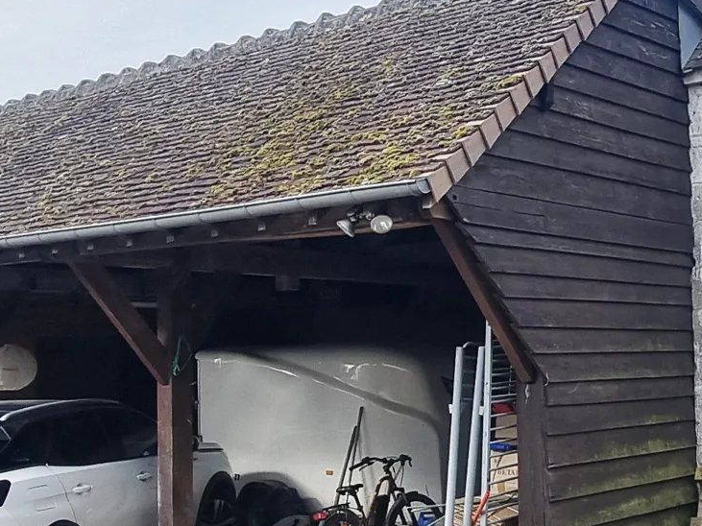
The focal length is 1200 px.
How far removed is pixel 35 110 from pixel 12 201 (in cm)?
358

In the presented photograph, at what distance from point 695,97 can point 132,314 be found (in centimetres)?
395

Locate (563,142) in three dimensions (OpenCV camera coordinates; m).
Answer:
(1.24, -0.71, 6.94)

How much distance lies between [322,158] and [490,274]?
123cm

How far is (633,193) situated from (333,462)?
3.95 meters

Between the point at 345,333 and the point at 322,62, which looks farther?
the point at 345,333

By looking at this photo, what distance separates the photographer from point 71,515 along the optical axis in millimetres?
7609

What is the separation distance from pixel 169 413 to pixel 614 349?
9.52ft

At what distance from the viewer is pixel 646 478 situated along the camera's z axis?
7.23m

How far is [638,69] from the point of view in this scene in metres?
7.54

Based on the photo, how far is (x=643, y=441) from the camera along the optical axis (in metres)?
7.24

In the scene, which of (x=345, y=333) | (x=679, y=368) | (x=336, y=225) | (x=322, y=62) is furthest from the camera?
(x=345, y=333)

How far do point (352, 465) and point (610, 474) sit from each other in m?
3.22

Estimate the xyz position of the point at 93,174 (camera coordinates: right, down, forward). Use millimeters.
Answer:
(-1816, -639, 9088)

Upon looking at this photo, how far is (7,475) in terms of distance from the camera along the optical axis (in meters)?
7.17

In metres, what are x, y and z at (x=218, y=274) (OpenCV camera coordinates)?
(-0.86, 0.08, 8.24)

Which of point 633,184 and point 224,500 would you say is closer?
point 633,184

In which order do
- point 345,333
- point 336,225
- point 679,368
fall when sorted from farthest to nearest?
1. point 345,333
2. point 679,368
3. point 336,225

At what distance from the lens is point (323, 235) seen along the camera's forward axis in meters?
6.52

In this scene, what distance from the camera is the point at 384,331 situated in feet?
34.8

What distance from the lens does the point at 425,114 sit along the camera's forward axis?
676 centimetres

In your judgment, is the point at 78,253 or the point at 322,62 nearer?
the point at 78,253

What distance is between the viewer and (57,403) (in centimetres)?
813
